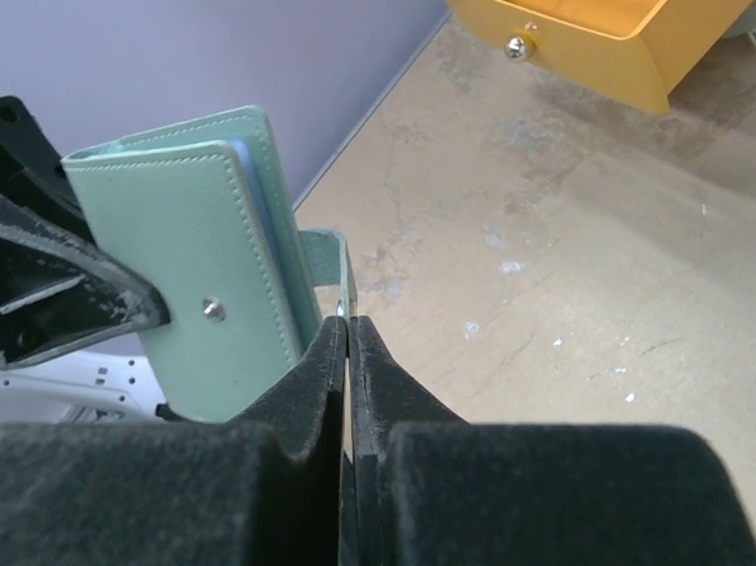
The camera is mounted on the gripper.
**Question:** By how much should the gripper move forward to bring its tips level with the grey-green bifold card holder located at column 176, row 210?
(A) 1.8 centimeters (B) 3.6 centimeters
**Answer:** B

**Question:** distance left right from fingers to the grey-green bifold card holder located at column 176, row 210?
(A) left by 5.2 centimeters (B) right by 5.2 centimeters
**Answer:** A

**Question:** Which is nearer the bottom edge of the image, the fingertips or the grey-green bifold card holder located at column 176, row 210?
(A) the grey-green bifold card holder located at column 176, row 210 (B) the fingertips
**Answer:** B

